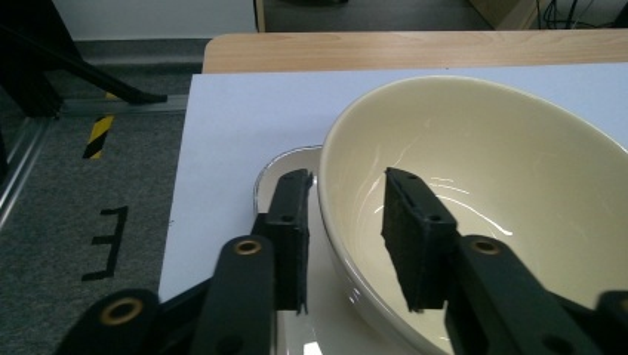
So how much further back is the surface at (536, 92) than the surface at (350, 108), then?
Answer: About 5.1 inches
Need depth of the surface at (459, 145) from the camera.
Answer: About 6.1 inches
Distance between the surface at (329, 269) and the surface at (27, 36) please
Answer: About 46.0 inches
I'm trying to figure out if the surface at (363, 187) or the surface at (271, 49) is closer to the camera. Which?
Answer: The surface at (363, 187)
Depth estimate for the surface at (27, 36), please.
Answer: About 34.8 inches
How far into the scene is the surface at (329, 269), counting from the camera?
Answer: About 6.1 inches
How far would I have to move to get from the surface at (363, 187) to the surface at (536, 92) in a straight line?
Answer: About 7.9 inches
